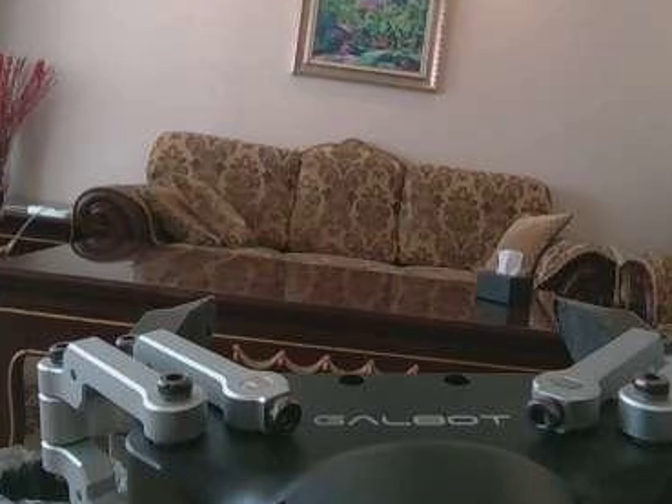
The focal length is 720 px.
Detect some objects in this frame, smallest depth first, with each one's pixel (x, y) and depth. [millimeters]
- tissue box: [507, 290]; 2096 mm
- gold patterned pillow: [184, 208]; 3094 mm
- gold patterned pillow: [530, 237]; 3241 mm
- gold patterned pillow: [448, 217]; 3571 mm
- gold patterned pillow: [259, 181]; 3590 mm
- brown floral sofa: [348, 204]; 3591 mm
- gold patterned pillow: [348, 193]; 3605 mm

